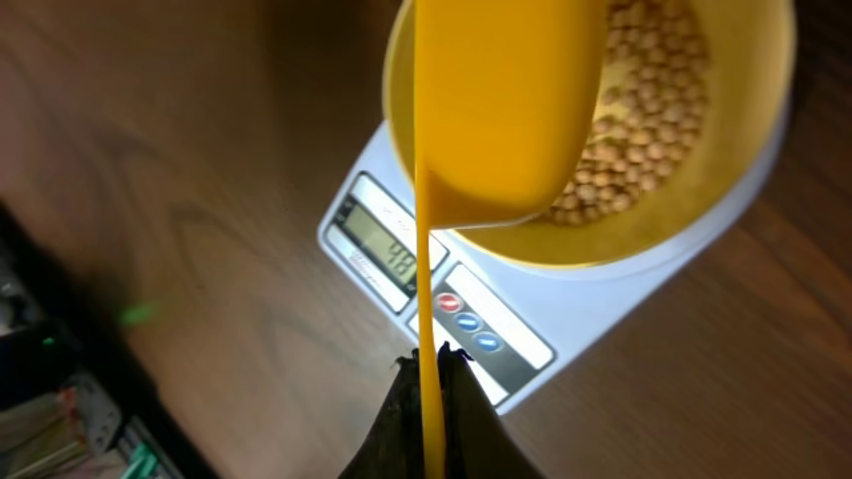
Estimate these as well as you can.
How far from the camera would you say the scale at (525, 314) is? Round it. 21 centimetres.
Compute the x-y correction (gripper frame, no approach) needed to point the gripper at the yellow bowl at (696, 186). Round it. Right by 10 centimetres, then up by 2 centimetres.
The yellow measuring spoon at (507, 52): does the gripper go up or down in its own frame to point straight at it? Up.
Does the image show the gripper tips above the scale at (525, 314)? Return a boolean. False.
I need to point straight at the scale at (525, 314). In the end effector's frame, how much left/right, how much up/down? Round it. Right by 5 centimetres, then down by 5 centimetres.
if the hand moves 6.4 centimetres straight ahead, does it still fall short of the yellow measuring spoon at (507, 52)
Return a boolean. False
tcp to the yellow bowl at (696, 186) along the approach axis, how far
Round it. 8 centimetres.
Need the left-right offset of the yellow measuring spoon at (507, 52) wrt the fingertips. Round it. Right by 2 centimetres.
